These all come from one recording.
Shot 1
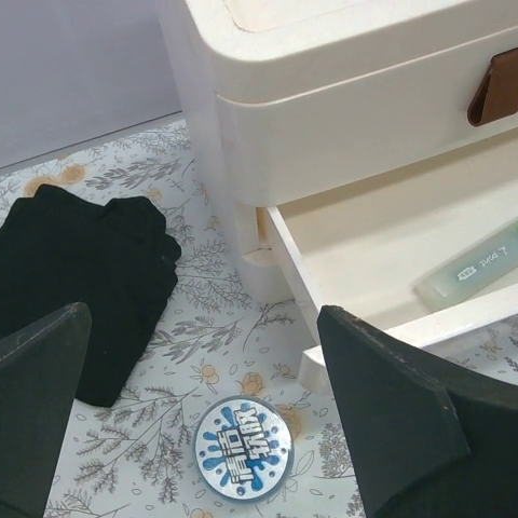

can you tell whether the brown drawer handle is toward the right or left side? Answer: right
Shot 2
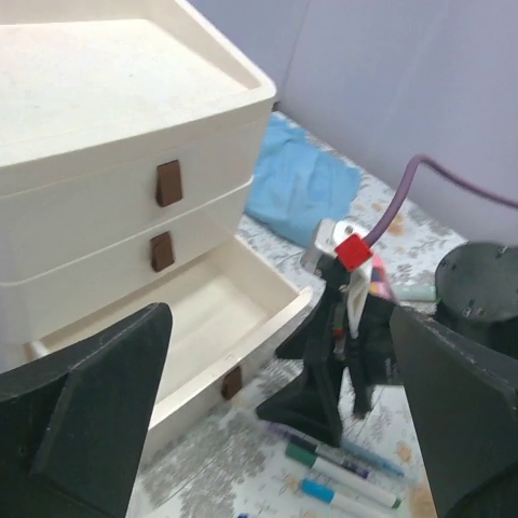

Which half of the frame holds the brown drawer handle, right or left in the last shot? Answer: left
